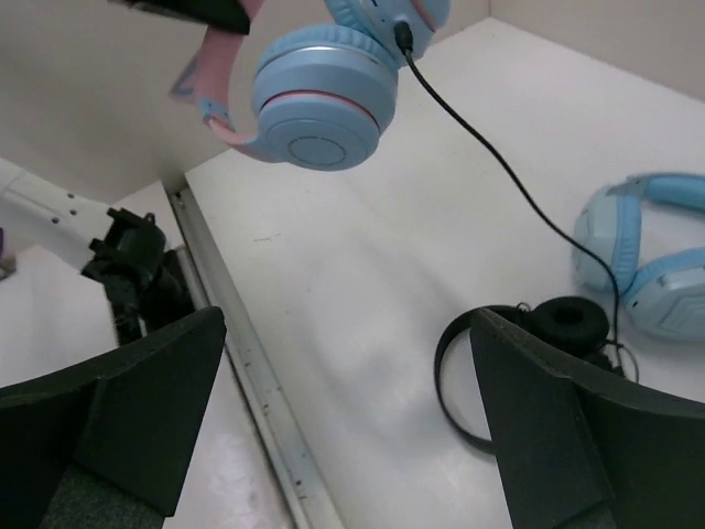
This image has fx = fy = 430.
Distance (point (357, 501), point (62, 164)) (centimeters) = 65.8
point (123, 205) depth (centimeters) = 74.5
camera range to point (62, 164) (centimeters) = 67.1
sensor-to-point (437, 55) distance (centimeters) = 84.1
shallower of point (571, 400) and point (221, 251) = point (571, 400)
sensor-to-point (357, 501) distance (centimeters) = 39.4
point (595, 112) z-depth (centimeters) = 64.2
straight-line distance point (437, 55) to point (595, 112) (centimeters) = 33.6
